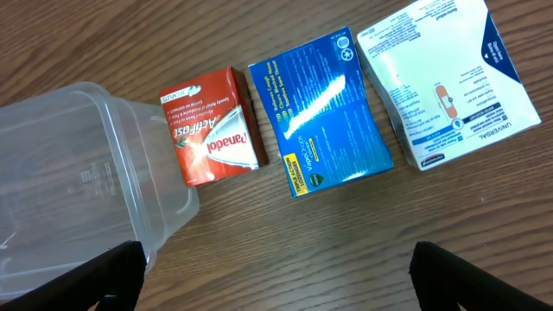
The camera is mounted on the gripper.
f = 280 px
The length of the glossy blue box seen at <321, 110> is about 11 cm.
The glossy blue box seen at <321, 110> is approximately 7 cm in width.
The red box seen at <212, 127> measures 7 cm across.
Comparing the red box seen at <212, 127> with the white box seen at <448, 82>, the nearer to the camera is the white box.
